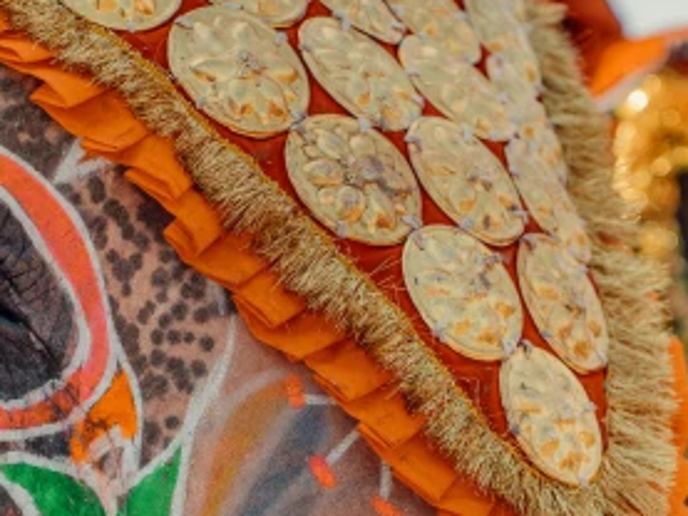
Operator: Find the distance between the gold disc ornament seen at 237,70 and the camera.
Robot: about 1.67 meters
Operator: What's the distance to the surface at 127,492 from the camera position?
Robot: about 1.66 meters
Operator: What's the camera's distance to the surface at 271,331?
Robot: about 1.66 meters
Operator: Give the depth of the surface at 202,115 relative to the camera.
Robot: about 1.66 meters
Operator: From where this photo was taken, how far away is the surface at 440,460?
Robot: about 1.65 meters
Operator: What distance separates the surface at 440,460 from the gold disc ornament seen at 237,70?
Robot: about 0.22 meters
